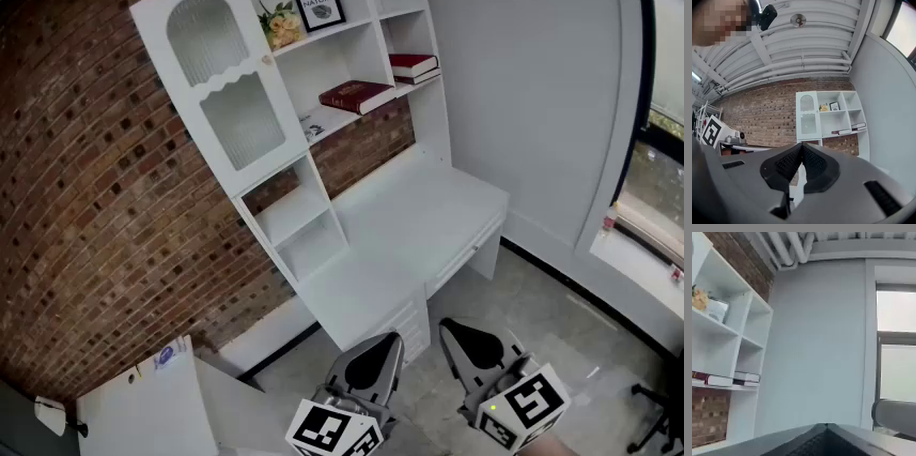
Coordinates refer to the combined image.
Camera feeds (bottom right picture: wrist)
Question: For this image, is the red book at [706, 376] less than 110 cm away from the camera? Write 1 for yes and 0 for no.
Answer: 1

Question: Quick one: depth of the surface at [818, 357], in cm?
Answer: about 139.2 cm

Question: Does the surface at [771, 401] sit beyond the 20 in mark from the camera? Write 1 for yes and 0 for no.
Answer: 1

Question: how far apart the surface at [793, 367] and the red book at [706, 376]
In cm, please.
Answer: about 80.9 cm

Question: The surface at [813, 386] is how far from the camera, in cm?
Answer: about 132.8 cm

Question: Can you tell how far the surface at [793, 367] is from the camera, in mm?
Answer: about 1429 mm

